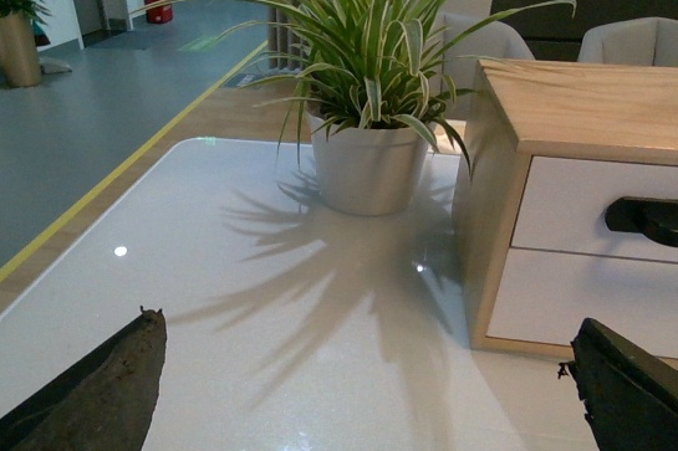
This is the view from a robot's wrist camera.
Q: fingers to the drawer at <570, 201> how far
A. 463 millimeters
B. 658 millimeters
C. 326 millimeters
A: C
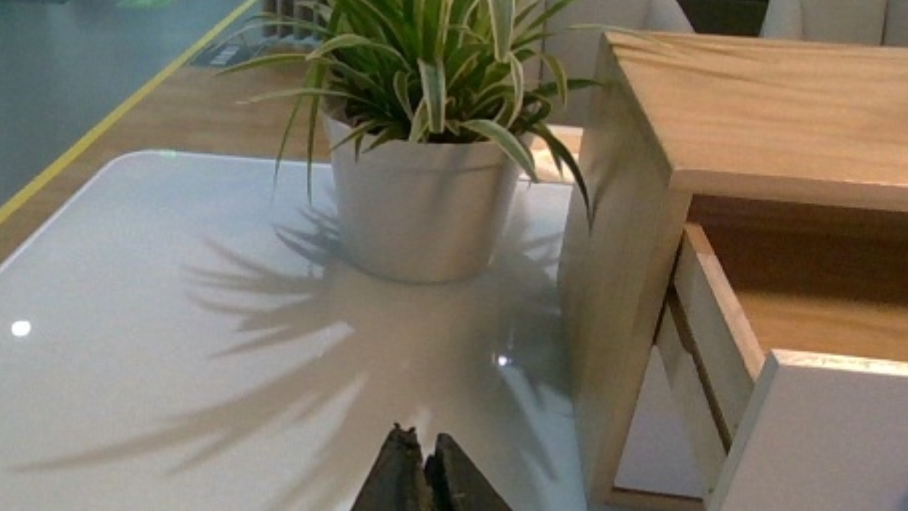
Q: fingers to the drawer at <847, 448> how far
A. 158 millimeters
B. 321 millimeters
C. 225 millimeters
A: C
